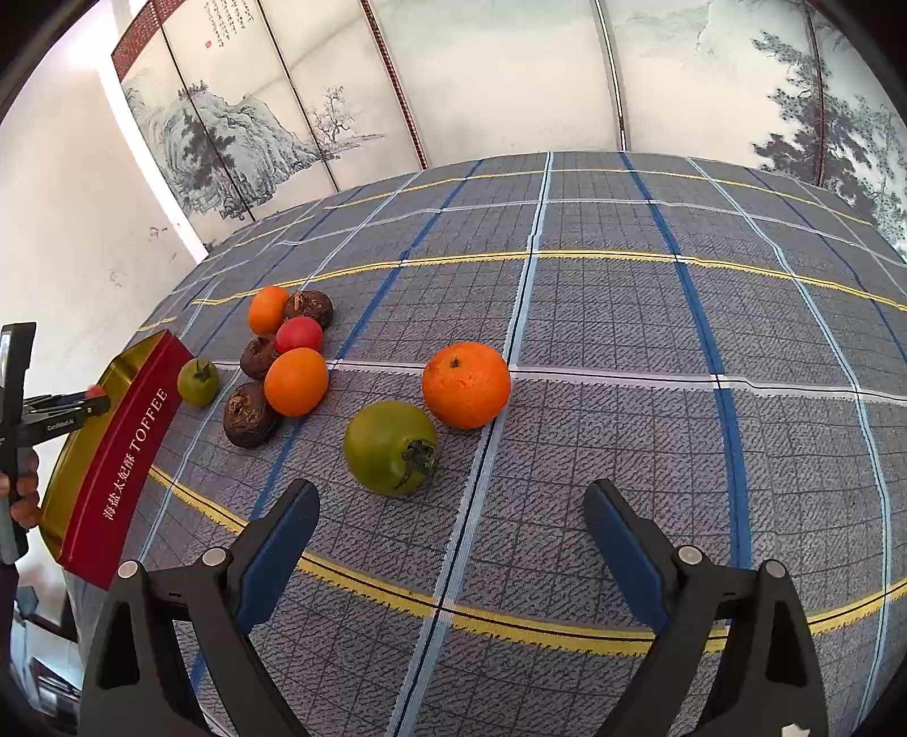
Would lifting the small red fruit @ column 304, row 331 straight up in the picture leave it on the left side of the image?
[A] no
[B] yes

[B]

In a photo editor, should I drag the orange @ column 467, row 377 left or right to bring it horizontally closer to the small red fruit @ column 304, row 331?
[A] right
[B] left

[B]

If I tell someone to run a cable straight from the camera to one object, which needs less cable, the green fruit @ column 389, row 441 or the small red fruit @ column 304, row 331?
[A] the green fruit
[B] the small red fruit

[A]

